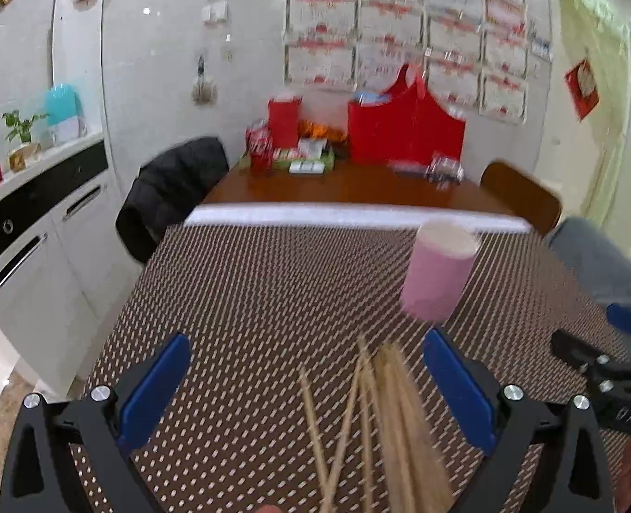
camera range to the pink cup seen at [438, 276] (cm): 30.9
camera range to the dotted brown tablecloth seen at [257, 294] (cm): 38.0
camera range to the point at [388, 349] (cm): 30.7
camera range to the point at [395, 137] (cm): 86.4
camera range to the point at [403, 186] (cm): 75.6
camera range to the point at [364, 236] (cm): 51.6
